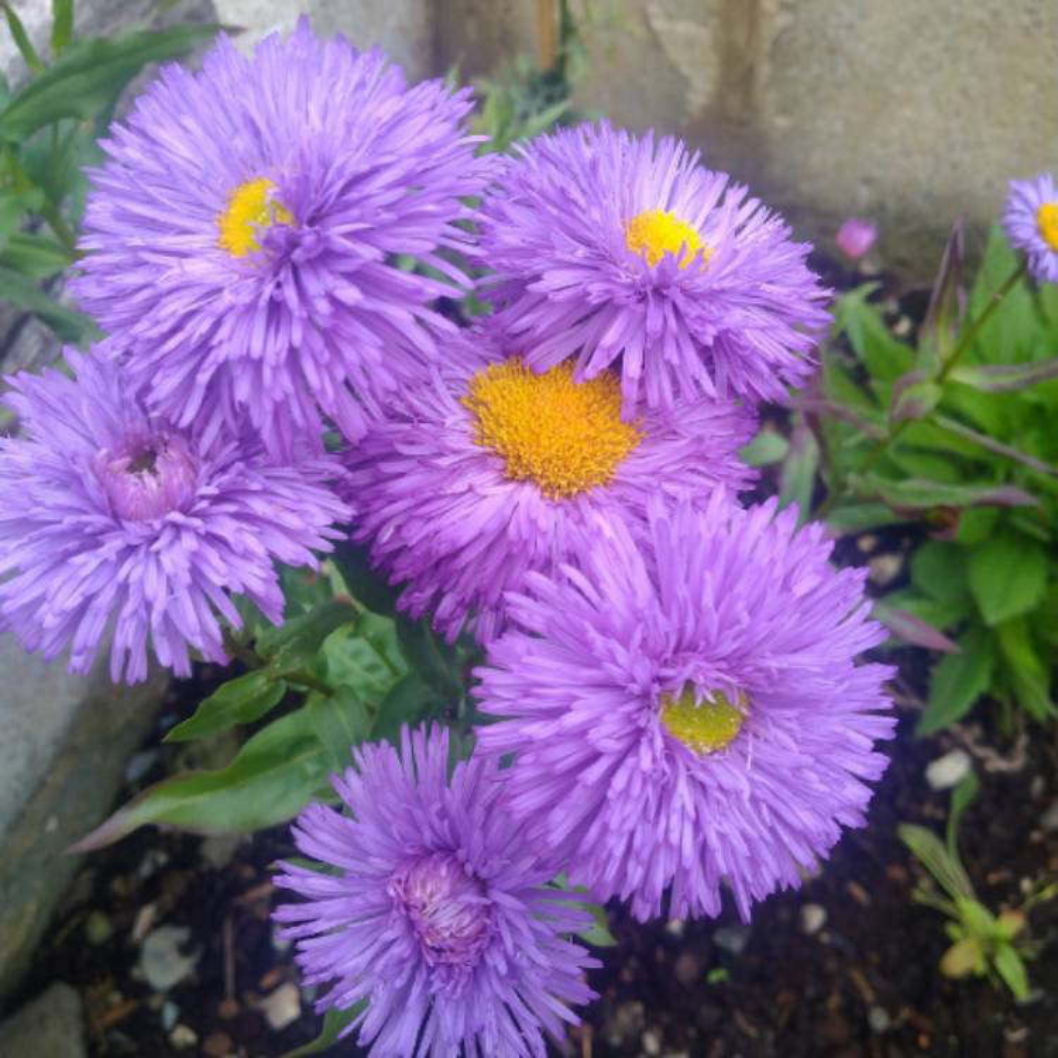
Q1. Give the true size of the yellow disc floret located at (550, 425) along its longest axis.
A1. Measured end to end, the yellow disc floret located at (550, 425) is approximately 2.0 centimeters.

Q2. Before I do anything, I need to know how wide the purple aster flower located at (280, 236) is.
A2. The span of the purple aster flower located at (280, 236) from edge to edge is 4.5 centimeters.

Q3. which is deeper the purple aster flower located at (280, 236) or the green leaf located at (232, 789)
A3. Of the pair the purple aster flower located at (280, 236) and the green leaf located at (232, 789), the one farther out is the green leaf.

Q4. depth of the yellow disc floret located at (550, 425)
A4. From the lens, the yellow disc floret located at (550, 425) is about 19.4 centimeters away.

